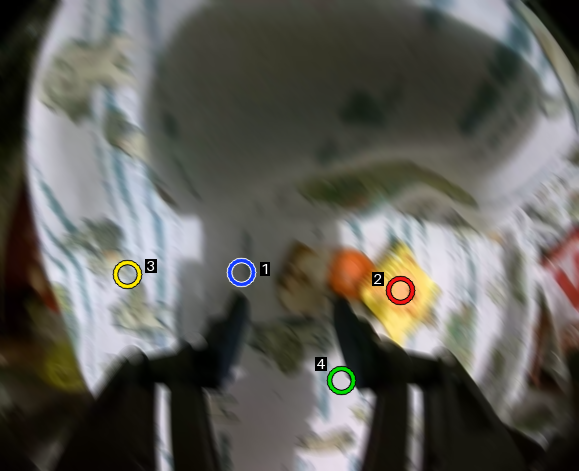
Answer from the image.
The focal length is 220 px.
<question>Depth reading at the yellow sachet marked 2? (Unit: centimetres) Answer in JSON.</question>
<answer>{"value_cm": 13.7}</answer>
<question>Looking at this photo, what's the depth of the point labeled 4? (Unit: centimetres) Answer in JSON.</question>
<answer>{"value_cm": 13.0}</answer>
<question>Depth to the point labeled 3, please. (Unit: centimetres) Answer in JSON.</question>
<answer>{"value_cm": 12.7}</answer>
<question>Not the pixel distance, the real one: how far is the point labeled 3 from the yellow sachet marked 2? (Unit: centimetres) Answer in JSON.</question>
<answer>{"value_cm": 19.2}</answer>
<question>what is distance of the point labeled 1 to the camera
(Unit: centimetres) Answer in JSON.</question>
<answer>{"value_cm": 13.8}</answer>
